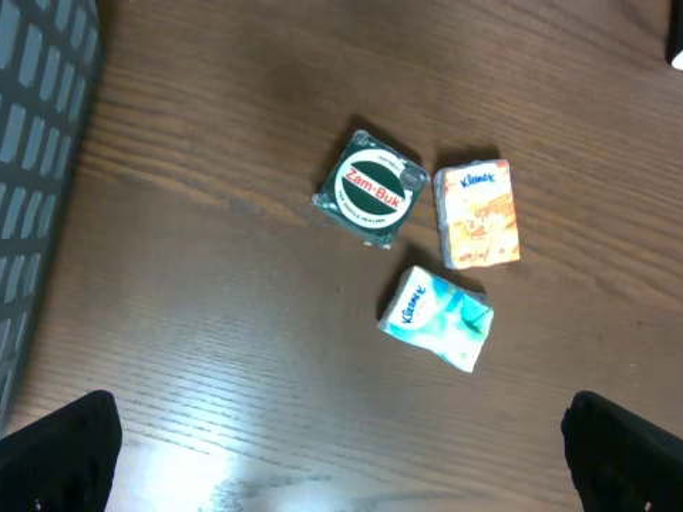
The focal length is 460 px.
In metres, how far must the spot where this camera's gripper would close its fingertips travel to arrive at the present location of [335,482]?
0.287

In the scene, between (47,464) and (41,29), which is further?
(41,29)

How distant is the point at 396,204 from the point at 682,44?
0.892 ft

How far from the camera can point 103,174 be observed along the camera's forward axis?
0.321 meters

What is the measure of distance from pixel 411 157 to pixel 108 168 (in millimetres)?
220

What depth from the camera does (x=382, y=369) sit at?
35.2 centimetres

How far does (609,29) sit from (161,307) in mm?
416

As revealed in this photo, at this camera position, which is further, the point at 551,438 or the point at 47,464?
the point at 551,438

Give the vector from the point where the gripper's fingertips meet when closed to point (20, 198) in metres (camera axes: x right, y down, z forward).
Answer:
(-0.162, -0.063, 0.137)

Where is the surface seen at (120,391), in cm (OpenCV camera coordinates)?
(-15.7, 9.6, 32.4)

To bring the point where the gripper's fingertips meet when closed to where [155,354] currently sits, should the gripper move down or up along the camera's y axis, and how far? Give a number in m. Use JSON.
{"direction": "down", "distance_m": 0.037}

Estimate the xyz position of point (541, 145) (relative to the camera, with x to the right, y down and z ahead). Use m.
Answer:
(0.159, -0.088, 0.368)

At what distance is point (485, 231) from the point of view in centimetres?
33.1

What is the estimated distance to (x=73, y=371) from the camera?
12.57 inches

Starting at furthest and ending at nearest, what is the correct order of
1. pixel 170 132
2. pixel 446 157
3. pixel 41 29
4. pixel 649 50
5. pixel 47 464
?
pixel 649 50 → pixel 446 157 → pixel 170 132 → pixel 41 29 → pixel 47 464

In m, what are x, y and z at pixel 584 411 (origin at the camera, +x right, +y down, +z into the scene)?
(0.046, 0.029, 0.087)

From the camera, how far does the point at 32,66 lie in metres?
0.209

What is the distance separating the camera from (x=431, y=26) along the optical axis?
1.163ft

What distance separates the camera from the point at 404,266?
0.353 metres

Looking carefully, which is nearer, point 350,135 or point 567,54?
point 350,135

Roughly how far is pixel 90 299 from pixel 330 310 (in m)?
0.170

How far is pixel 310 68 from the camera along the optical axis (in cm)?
34.1

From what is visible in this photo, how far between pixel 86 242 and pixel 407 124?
24.8cm

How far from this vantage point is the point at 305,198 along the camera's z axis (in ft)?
1.121

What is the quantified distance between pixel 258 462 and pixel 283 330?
0.327 ft

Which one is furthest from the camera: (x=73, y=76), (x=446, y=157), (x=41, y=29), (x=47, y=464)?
(x=446, y=157)

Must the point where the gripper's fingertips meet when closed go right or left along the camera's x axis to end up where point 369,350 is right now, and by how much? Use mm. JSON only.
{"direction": "right", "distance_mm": 23}
